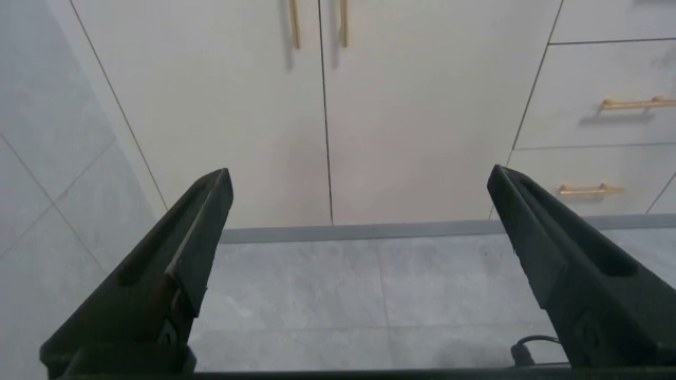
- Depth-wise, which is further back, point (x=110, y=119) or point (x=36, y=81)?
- point (x=110, y=119)
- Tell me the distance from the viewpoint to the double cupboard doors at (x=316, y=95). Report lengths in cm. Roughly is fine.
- 68 centimeters
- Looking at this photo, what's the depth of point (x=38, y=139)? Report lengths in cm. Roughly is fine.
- 53 centimeters
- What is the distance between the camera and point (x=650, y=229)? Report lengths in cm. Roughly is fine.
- 103 centimeters
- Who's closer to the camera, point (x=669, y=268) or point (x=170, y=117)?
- point (x=170, y=117)
